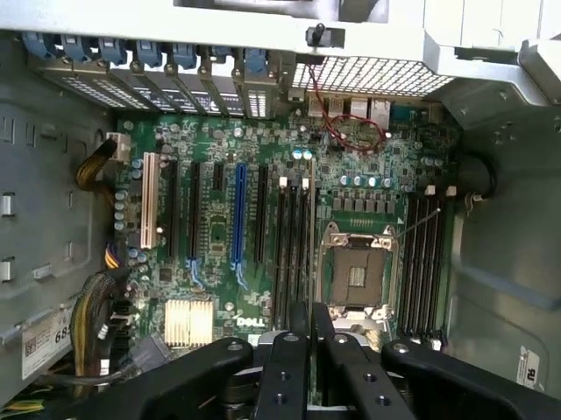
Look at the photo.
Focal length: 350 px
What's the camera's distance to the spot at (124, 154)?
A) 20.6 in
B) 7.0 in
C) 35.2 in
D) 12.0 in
D
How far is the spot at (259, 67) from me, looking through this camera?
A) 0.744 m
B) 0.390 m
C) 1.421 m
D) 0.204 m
D
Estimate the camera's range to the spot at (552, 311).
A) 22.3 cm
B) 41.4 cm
A
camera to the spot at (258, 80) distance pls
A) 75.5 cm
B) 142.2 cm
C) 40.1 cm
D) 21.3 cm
D
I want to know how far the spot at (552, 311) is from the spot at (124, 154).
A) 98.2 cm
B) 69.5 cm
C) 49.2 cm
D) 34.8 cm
D
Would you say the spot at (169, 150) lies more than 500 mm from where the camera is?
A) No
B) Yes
A
